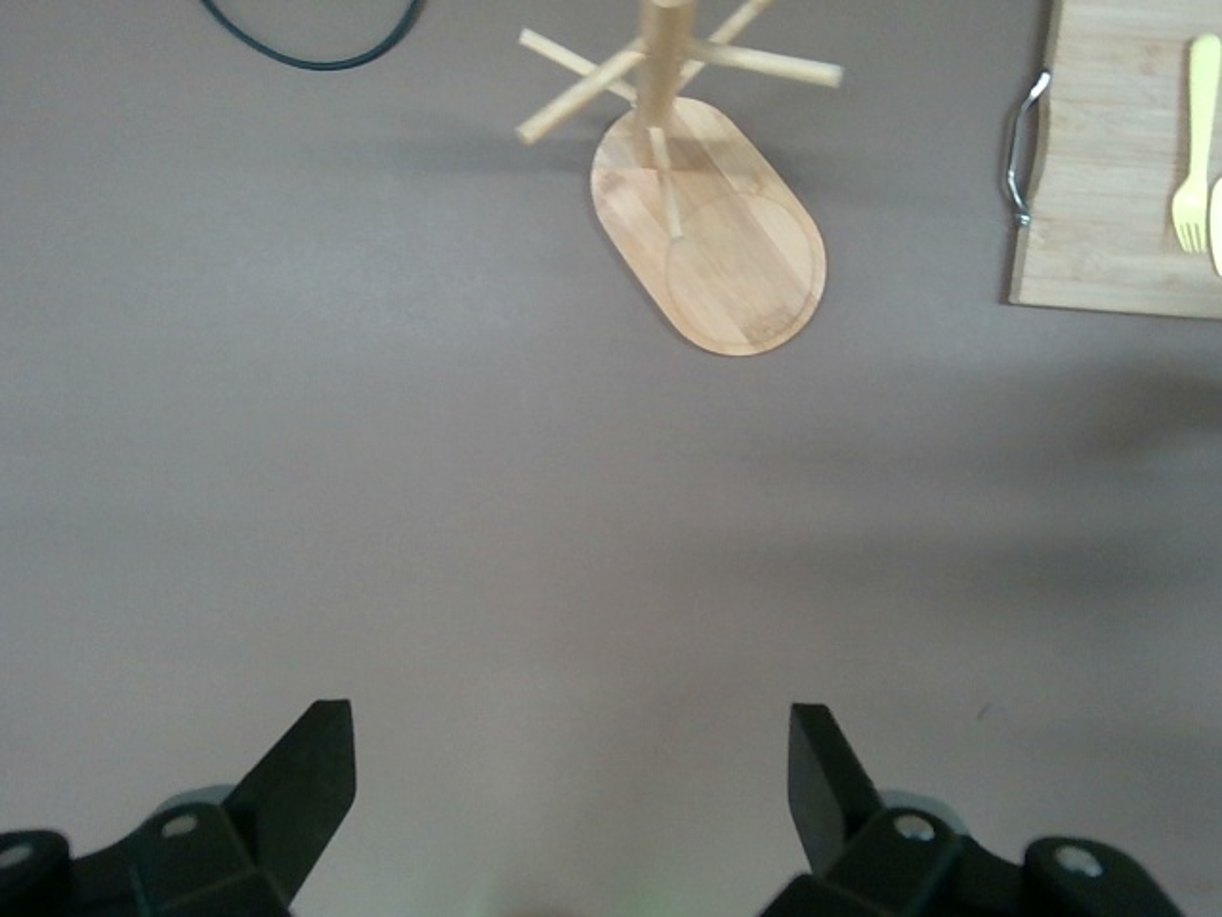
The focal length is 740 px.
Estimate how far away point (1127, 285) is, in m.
0.591
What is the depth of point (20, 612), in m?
0.648
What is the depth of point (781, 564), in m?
0.643
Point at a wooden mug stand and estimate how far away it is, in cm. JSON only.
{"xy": [701, 218], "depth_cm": 58.7}
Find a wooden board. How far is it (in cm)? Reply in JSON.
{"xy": [736, 285], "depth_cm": 59.6}
